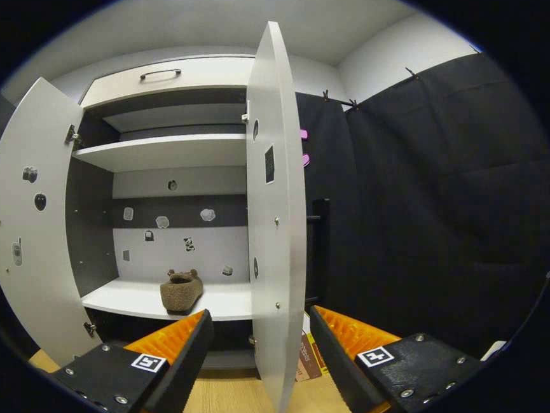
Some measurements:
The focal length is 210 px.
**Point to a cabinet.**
166,153

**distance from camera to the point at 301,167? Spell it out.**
seven inches

